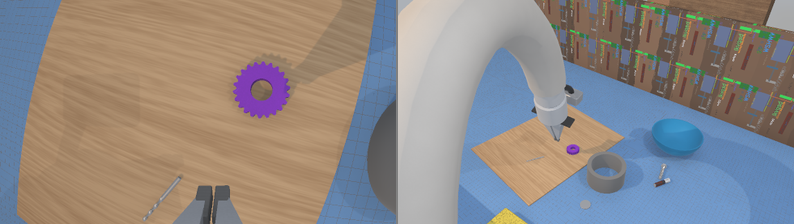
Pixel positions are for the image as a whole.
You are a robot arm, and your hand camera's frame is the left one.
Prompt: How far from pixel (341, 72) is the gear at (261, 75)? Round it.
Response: 5 centimeters

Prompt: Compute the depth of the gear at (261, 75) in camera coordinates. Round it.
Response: 16 centimeters

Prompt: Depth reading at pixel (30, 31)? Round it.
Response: 23 centimeters

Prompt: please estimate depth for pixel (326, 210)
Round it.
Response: 16 centimeters

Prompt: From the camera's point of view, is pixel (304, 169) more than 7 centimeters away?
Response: yes

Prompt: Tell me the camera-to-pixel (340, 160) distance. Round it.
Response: 16 centimeters

